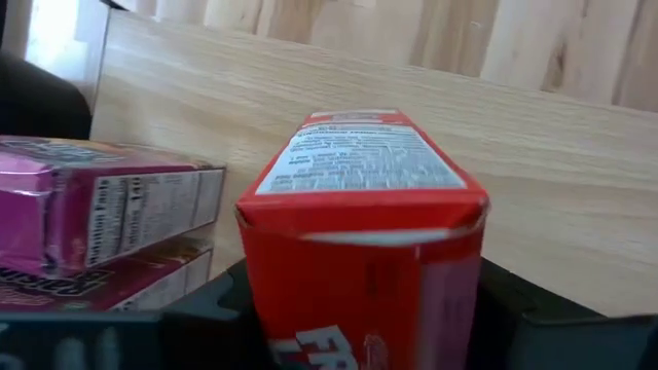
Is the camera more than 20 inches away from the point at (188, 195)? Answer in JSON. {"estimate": false}
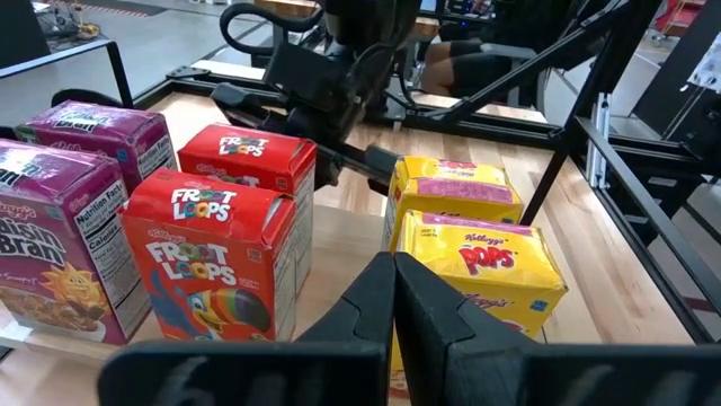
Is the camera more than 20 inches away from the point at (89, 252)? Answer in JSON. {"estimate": false}
